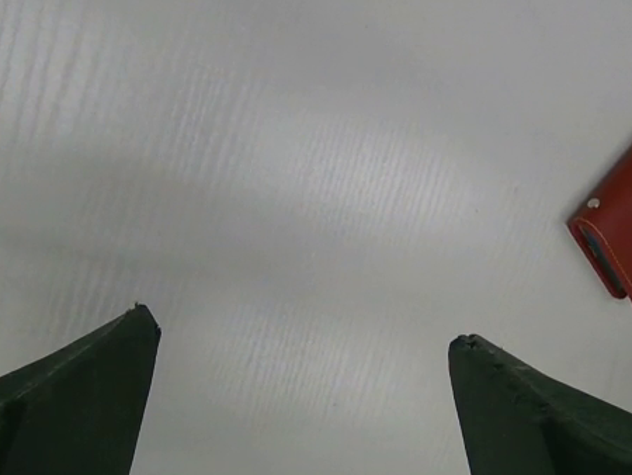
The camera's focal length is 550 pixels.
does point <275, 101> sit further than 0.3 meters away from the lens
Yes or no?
no
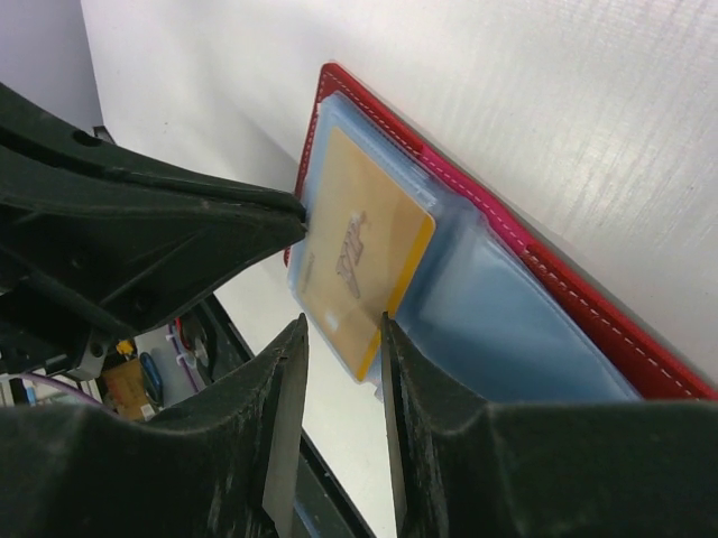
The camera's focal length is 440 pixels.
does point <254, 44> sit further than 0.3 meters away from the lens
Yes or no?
no
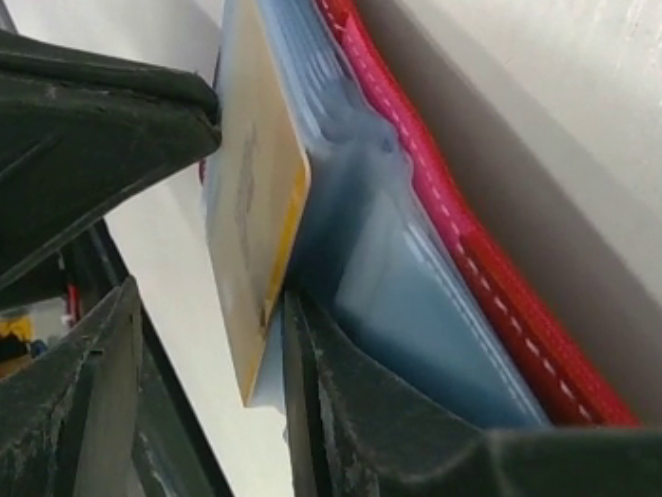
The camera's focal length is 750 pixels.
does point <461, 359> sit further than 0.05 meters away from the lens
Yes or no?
yes
